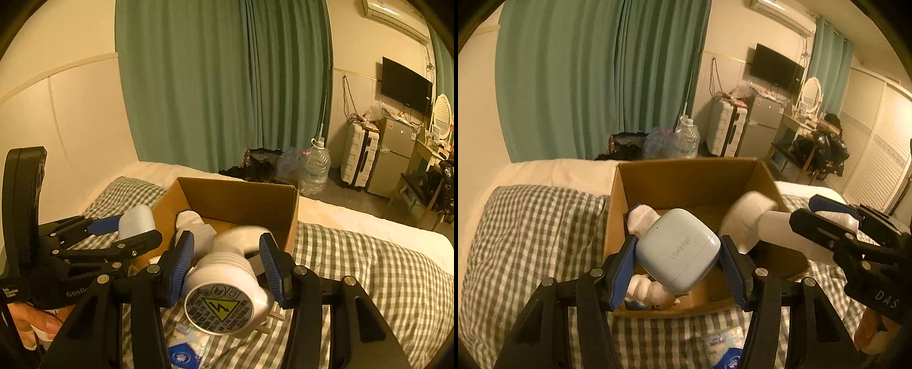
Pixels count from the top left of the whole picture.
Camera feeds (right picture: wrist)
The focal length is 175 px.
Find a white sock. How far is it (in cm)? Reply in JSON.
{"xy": [640, 217], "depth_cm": 24.4}
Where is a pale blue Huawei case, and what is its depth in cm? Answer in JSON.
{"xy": [678, 250], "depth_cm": 10.1}
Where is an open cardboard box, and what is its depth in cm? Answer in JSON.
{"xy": [685, 176], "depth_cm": 26.4}
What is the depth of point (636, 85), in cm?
170.7
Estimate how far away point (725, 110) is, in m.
1.49
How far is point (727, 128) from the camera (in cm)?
161.4
